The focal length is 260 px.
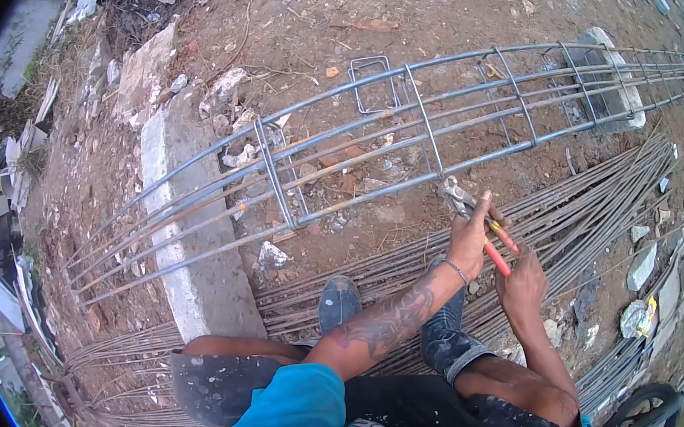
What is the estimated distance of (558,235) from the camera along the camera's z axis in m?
0.54

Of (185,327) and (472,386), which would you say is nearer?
(472,386)

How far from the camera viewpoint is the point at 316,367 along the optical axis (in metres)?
0.27

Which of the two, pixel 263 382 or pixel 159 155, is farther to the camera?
pixel 159 155

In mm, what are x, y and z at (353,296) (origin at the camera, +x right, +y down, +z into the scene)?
(24, 177, 536)

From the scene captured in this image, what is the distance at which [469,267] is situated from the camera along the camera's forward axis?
0.31 m

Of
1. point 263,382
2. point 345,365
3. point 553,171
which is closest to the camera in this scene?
point 263,382

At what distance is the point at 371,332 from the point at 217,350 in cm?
18.9

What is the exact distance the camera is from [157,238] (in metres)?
0.44

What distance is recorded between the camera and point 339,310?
1.758ft

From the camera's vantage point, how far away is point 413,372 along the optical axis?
21.74 inches

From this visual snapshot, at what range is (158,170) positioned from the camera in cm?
44.0

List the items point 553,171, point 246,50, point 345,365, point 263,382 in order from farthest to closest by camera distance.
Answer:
1. point 246,50
2. point 553,171
3. point 345,365
4. point 263,382

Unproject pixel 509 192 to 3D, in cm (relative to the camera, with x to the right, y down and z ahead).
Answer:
(41.0, -5.3, 55.1)

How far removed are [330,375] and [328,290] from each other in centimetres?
29.6

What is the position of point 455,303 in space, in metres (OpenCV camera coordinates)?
(0.239, 0.192, 0.498)

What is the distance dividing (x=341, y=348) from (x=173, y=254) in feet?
1.20

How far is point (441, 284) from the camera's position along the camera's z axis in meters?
0.32

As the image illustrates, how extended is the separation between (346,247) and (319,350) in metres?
0.33

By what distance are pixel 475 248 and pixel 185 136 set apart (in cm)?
61.2

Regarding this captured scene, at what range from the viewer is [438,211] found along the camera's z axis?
59.0 centimetres

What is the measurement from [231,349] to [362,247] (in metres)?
0.40

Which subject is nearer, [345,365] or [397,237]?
[345,365]
